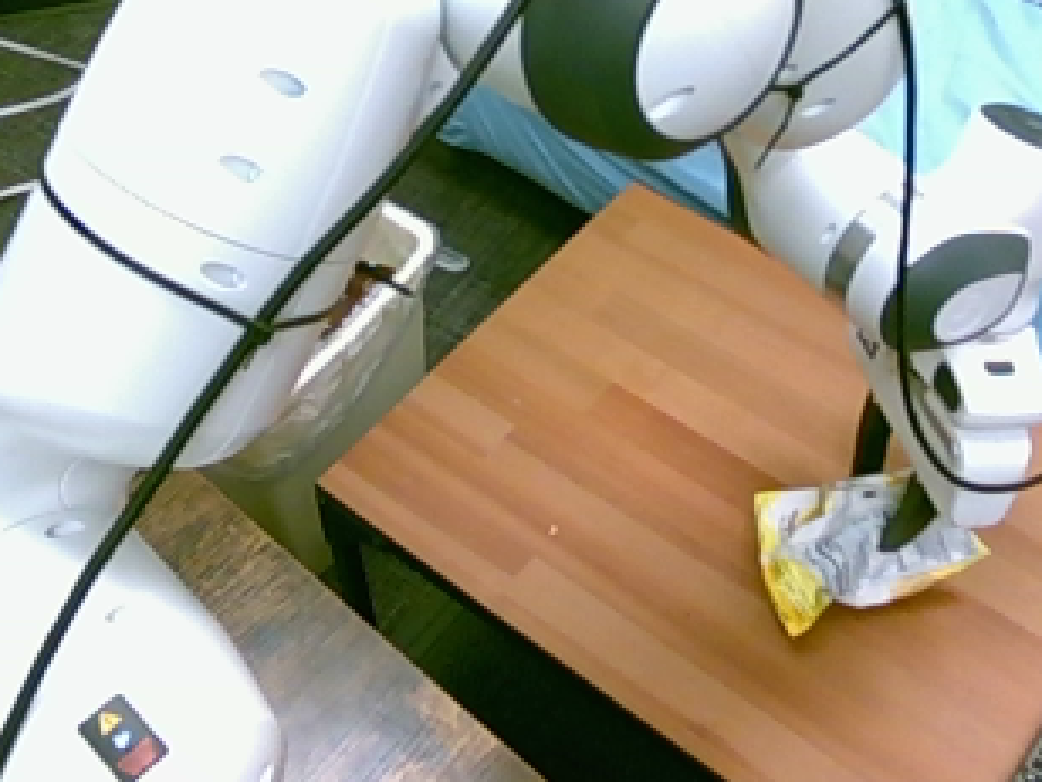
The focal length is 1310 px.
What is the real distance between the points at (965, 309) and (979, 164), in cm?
8.6
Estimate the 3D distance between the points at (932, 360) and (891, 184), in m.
0.138
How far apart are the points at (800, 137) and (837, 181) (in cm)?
19.1
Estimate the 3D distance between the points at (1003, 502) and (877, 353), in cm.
15.4
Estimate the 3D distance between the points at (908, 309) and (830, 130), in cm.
19.0
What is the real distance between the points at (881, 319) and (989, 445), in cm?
13.6
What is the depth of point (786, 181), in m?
0.797
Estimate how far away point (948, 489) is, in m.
0.850
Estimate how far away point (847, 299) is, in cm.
77.3
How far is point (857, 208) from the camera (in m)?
0.766
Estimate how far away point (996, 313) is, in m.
0.770
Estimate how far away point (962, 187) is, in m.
0.758
